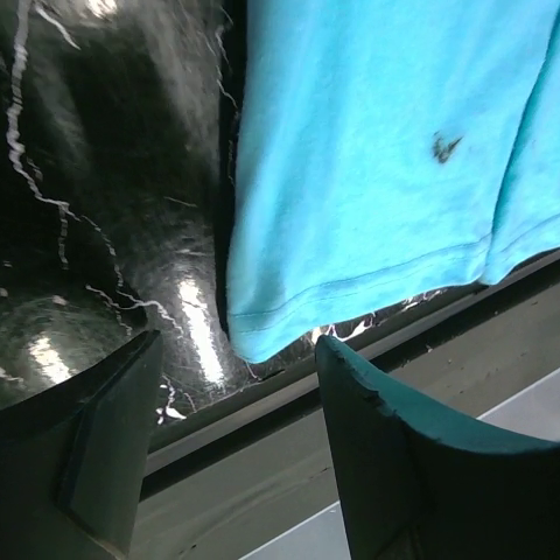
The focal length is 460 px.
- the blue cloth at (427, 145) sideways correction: 2.5 in right
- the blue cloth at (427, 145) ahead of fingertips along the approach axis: 2.2 in
